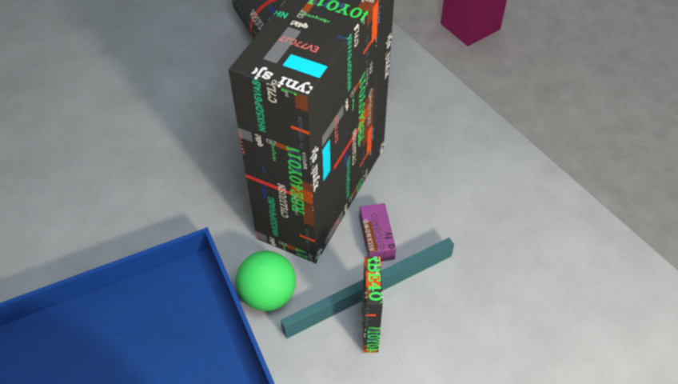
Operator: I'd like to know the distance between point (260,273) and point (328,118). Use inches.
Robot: 5.8
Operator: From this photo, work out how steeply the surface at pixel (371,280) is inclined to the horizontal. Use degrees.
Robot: 0
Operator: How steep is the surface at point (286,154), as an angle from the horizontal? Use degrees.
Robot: 90
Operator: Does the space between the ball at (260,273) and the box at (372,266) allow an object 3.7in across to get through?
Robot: no
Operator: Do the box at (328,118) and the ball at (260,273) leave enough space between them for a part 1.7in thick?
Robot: no
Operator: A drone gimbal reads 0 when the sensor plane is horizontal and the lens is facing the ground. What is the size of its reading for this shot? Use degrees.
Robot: 37
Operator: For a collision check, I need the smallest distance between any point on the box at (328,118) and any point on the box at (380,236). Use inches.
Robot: 0.6
